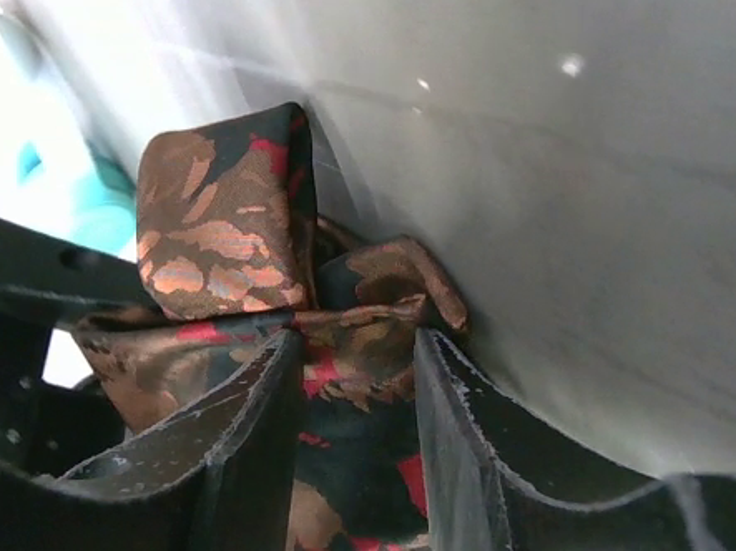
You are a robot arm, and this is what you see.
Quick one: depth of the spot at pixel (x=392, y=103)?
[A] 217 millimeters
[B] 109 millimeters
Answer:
[B]
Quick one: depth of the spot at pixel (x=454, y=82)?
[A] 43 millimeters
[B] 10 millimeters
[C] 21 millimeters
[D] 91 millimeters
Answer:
[D]
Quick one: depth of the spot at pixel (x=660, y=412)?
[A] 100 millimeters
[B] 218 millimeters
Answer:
[A]
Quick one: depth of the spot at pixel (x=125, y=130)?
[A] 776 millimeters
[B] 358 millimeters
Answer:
[B]
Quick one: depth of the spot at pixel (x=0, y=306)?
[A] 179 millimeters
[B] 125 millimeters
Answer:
[A]
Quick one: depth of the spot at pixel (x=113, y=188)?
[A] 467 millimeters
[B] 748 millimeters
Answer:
[A]
